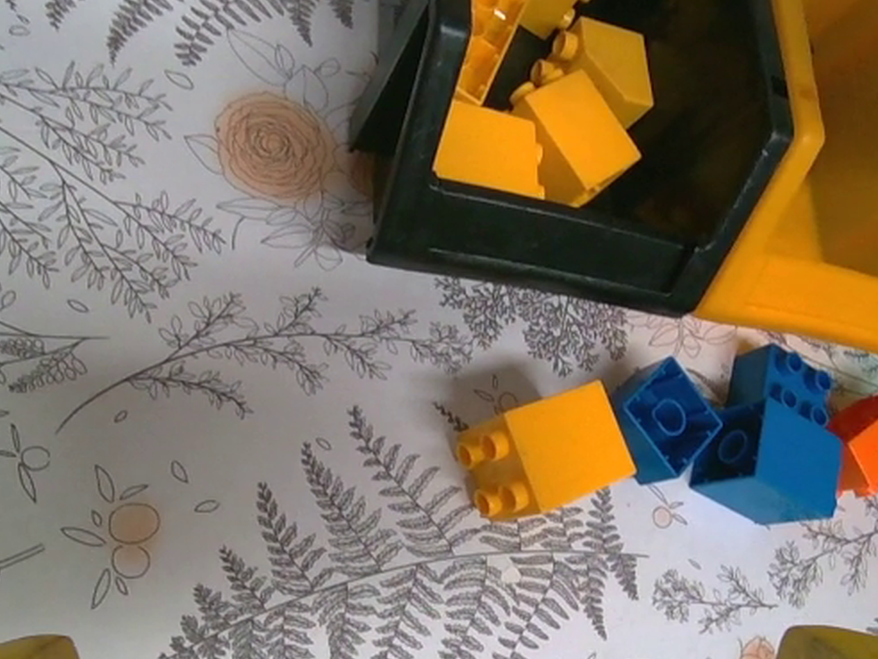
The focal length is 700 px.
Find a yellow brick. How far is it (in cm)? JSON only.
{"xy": [548, 449], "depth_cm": 20.7}
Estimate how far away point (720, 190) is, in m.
0.226
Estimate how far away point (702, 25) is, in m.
0.239
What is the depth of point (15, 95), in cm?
20.2
